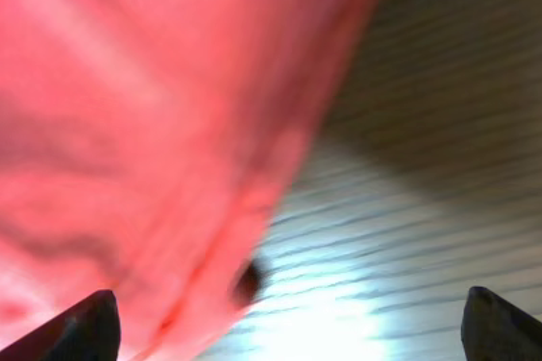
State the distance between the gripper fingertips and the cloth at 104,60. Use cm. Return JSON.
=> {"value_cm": 11}
